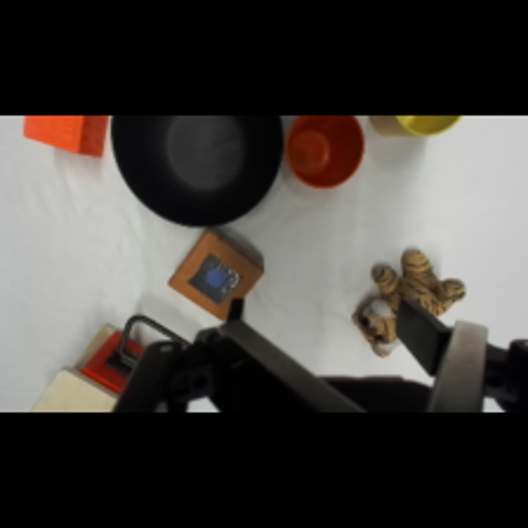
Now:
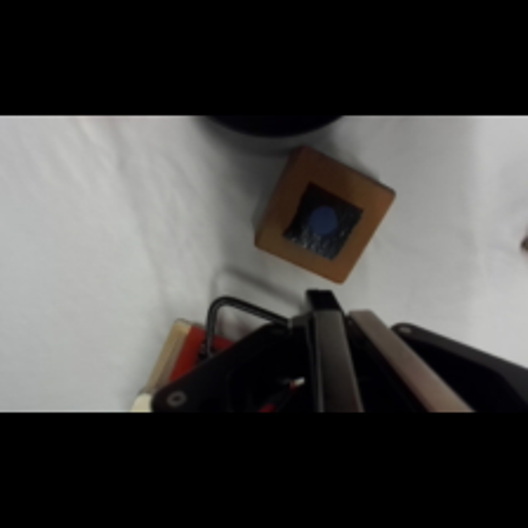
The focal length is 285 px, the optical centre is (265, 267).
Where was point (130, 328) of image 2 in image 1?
[68, 324]
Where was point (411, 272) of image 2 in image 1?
[279, 321]
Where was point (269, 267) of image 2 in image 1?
[181, 299]
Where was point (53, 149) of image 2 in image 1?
[40, 190]
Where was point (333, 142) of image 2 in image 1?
[236, 227]
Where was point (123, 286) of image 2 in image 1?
[70, 292]
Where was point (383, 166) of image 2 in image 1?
[267, 249]
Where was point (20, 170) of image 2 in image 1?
[11, 198]
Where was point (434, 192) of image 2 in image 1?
[299, 272]
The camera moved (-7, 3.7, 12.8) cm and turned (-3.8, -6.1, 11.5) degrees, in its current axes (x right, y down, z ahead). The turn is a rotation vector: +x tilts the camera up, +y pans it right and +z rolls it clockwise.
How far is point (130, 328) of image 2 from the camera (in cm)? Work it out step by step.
Match in image 1: (68, 324)
Lens distortion: small
Without the rotation = (68, 324) rotated by (3.8, 6.1, -11.5) degrees = (124, 334)
Parallax in x = 124 - 130 = -6 px, too small to triangulate
Estimated depth ≈ 30.9 cm
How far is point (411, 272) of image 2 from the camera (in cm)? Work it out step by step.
Match in image 1: (279, 321)
Lens distortion: small
Without the rotation = (279, 321) rotated by (3.8, 6.1, -11.5) degrees = (318, 295)
Parallax in x = 318 - 411 = -93 px
Pixels from centre = 318 - 265 = 53 px
Depth = (focal length × move right - pixels from centre × move ahead) / parallax = (285 × (-7) - 53 × 12.8) / (-93) = (-1995 - 678.4) / (-93) = -2673.4 / (-93) = 28.7 cm
